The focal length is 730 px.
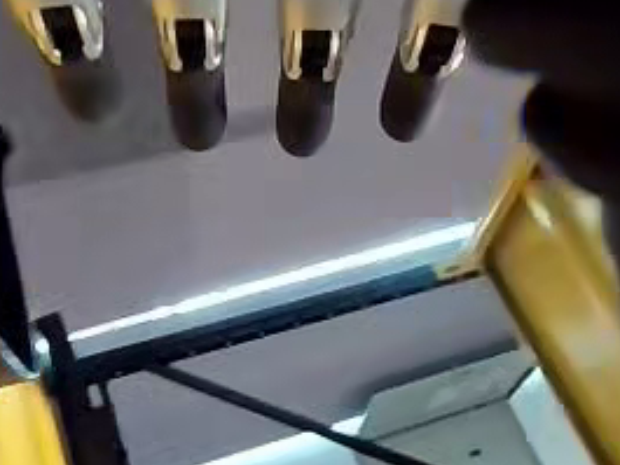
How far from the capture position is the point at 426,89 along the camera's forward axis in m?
0.228

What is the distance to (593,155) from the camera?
0.264ft

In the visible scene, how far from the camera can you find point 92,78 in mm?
177

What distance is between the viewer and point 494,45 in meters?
0.082
